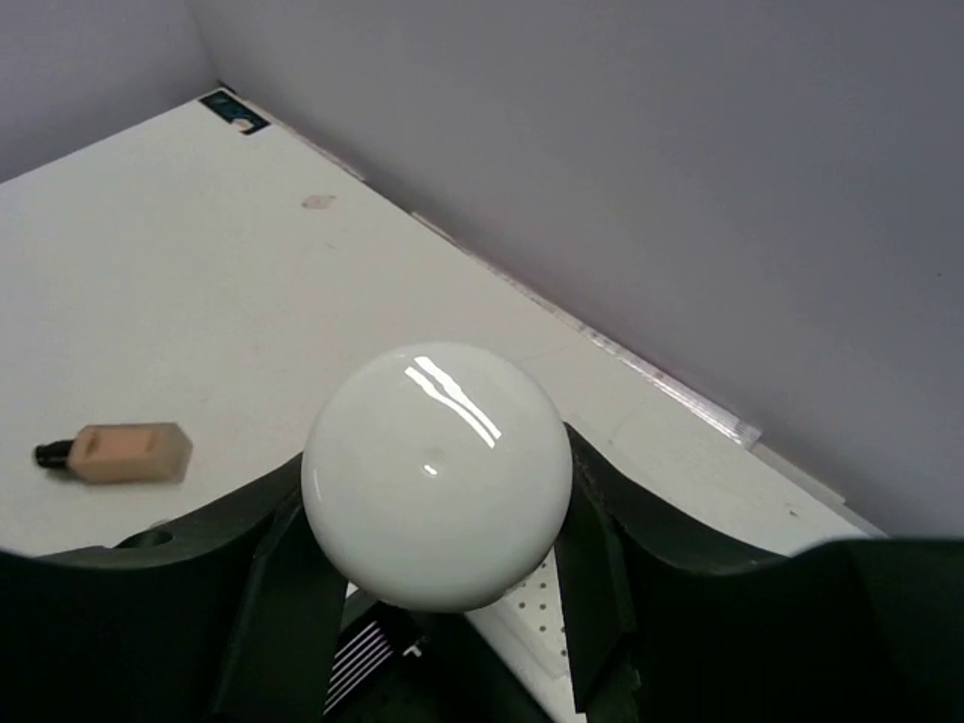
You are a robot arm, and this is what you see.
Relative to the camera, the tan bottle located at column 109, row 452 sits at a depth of 39.6 centimeters.
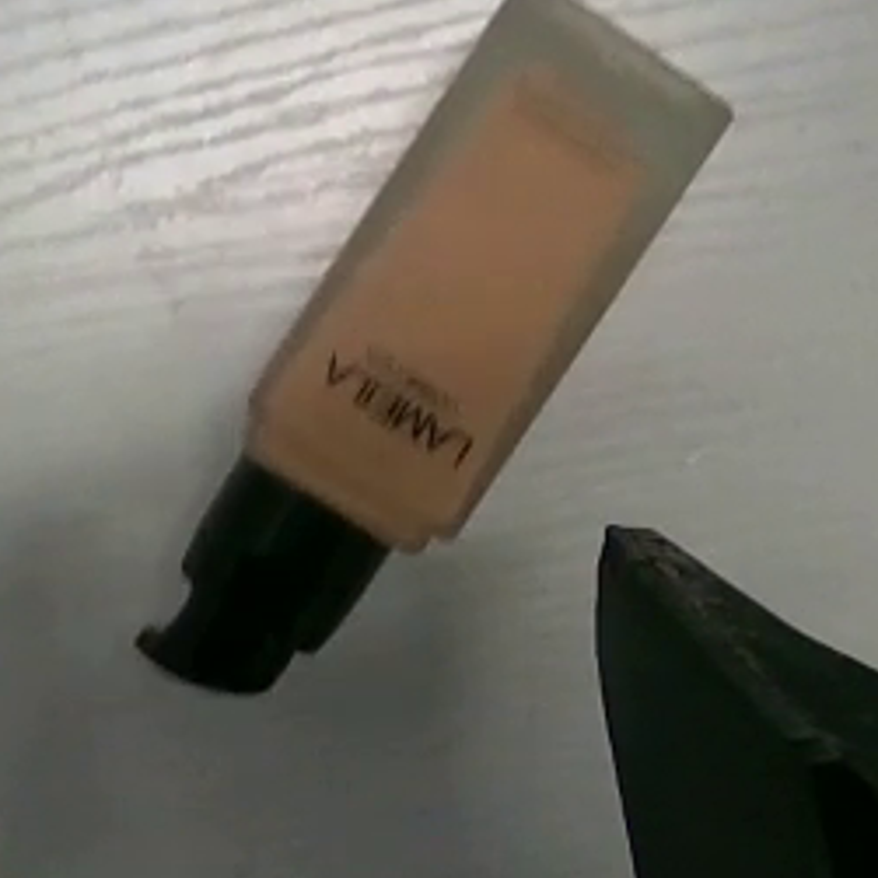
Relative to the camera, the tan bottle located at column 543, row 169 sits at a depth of 16.7 centimeters.
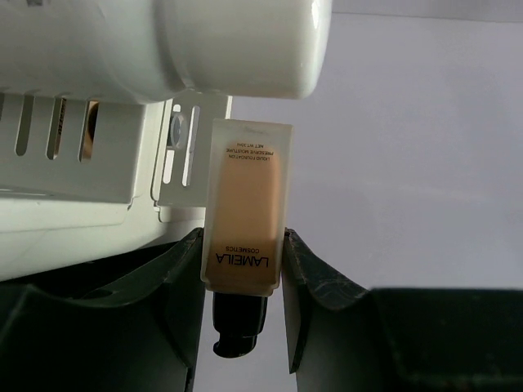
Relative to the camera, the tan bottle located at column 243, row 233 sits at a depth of 12.3 centimeters.
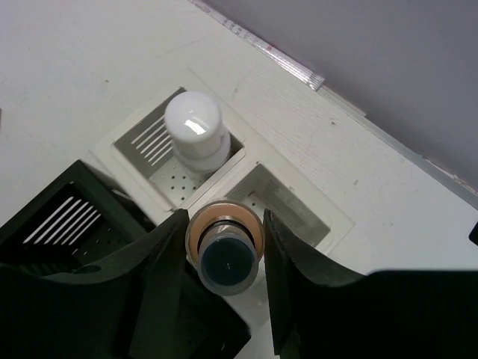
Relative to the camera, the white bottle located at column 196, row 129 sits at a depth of 17.5 centimeters.
